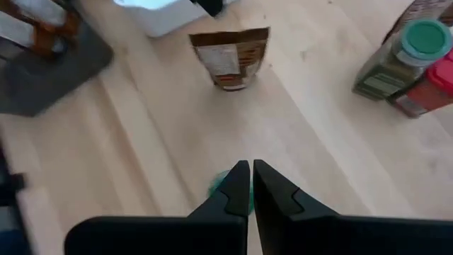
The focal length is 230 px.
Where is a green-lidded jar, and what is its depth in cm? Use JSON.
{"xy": [417, 46], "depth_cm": 21.1}
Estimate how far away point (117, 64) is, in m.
0.367
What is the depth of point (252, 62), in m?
0.259
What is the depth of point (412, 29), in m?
0.216
